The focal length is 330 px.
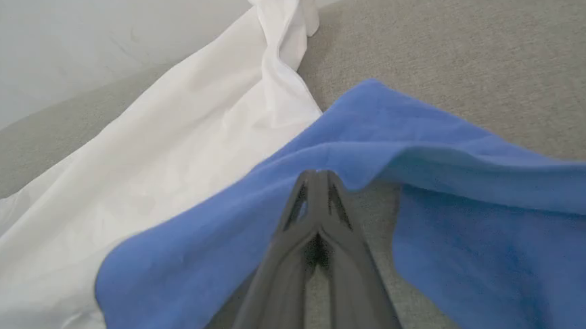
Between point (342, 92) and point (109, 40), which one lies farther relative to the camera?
point (109, 40)

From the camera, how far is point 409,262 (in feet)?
0.51

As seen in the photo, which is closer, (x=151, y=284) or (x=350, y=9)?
(x=151, y=284)

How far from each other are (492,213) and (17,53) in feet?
2.50

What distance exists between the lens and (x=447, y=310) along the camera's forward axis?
0.464ft

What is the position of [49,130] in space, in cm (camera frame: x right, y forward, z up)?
(-30.2, 43.1, 4.3)

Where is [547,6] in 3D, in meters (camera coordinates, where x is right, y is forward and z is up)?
(0.188, 0.221, 0.117)

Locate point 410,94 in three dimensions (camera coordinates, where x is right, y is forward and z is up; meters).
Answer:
(0.080, 0.219, 0.048)

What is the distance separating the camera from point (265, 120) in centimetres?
23.3

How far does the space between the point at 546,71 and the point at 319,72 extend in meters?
0.16

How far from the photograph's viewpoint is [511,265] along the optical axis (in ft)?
0.45

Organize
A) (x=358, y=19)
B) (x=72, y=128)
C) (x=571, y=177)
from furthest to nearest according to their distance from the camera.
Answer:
(x=72, y=128) > (x=358, y=19) > (x=571, y=177)

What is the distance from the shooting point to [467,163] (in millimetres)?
132

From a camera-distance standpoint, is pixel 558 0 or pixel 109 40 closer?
pixel 558 0

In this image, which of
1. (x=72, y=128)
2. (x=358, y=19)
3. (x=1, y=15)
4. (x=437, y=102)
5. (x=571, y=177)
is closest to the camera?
(x=571, y=177)

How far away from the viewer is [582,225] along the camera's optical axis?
0.13 metres

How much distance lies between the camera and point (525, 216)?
0.14 meters

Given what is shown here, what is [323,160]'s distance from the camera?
0.14m

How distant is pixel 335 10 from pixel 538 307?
1.001 feet

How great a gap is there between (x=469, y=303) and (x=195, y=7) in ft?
1.74

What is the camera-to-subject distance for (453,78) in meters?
0.21

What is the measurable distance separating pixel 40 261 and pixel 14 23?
49.4 cm
